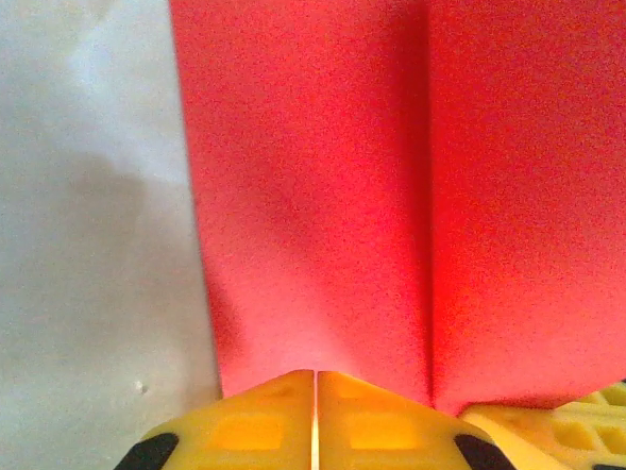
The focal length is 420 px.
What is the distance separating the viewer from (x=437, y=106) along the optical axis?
0.085 m

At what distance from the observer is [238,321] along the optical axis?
0.081m

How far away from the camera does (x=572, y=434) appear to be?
12.4 cm

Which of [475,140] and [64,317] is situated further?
[475,140]

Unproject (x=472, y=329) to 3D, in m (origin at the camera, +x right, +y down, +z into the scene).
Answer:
(0.041, 0.024, 0.107)

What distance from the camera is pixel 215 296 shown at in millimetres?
76

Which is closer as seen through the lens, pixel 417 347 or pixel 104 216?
pixel 104 216

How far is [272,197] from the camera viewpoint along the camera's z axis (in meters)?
0.075

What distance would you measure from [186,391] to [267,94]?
58 millimetres

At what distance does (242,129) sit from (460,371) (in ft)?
0.304

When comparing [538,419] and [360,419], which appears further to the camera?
[538,419]

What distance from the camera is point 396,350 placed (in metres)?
0.112

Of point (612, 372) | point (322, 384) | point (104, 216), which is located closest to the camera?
point (104, 216)

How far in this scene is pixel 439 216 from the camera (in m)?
0.096

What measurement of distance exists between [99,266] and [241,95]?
0.034 m

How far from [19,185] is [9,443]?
0.042m

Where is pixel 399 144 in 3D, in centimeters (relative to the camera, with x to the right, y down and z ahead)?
(1.8, -1.9, 8.6)

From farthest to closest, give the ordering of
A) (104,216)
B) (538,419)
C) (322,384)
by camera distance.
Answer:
(538,419), (322,384), (104,216)

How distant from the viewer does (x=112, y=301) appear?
0.067m

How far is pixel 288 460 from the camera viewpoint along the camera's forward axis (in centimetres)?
5.8

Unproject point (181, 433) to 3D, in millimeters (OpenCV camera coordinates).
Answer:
(-21, 31, 65)

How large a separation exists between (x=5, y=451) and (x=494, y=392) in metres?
0.118
